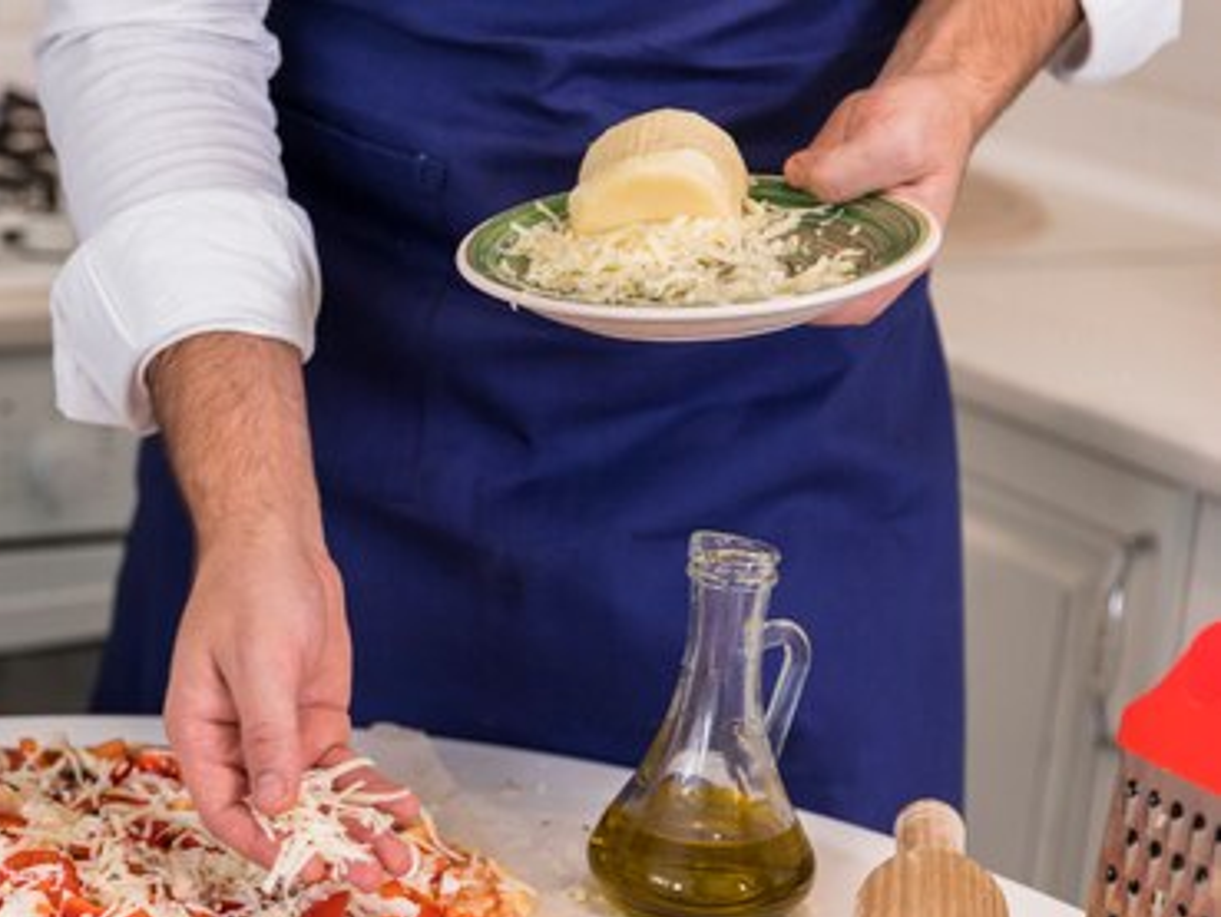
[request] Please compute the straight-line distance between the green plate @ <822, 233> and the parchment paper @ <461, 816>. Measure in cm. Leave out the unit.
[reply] 29
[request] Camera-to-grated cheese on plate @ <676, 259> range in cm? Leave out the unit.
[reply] 171
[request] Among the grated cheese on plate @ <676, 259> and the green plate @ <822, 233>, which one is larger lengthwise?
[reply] green plate
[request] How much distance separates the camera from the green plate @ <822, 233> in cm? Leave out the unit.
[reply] 178
